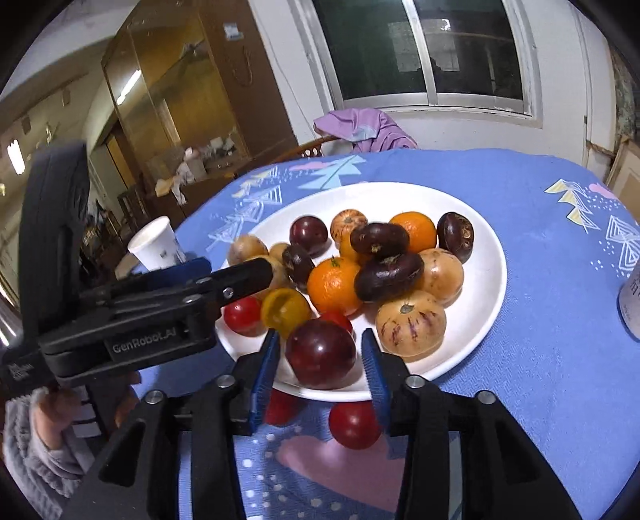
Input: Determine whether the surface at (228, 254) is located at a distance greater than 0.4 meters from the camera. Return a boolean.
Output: false
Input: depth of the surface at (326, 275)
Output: Its depth is about 0.175 meters.
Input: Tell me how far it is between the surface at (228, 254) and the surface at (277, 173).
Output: 0.359 meters or so.
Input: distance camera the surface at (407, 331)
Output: 0.126 meters or so.
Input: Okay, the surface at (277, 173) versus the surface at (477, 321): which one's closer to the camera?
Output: It looks like the surface at (477, 321) is nearer.
